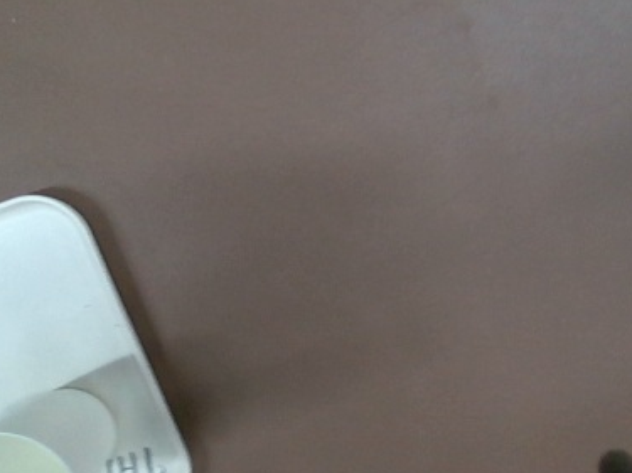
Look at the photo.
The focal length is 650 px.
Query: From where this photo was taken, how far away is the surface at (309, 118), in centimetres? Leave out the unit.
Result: 38.8
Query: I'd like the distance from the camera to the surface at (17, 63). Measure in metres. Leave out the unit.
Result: 0.397
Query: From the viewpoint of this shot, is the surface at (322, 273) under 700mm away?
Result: Yep
